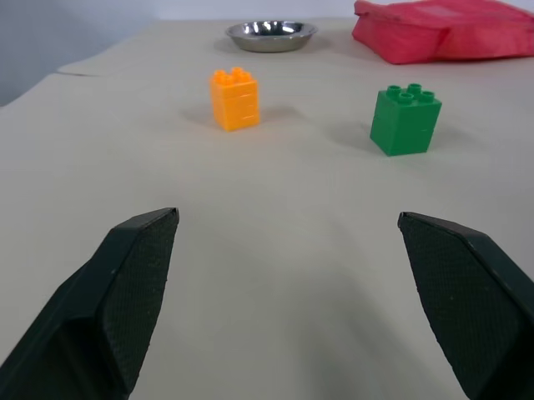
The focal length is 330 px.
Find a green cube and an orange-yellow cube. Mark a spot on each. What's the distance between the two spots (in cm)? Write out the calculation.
Green cube: at (405, 119), depth ≈ 22.2 cm
Orange-yellow cube: at (234, 98), depth ≈ 26.7 cm
Offset across the image ≈ 12.4 cm
Depth offset = 26.7 - 22.2 = 4.5 cm
Straight-line distance = √(offset across the image² + depth offset²) = √(12.4² + 4.5²) = 13.2 cm
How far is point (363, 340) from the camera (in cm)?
12.0
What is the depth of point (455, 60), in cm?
42.5
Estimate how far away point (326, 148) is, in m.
0.247
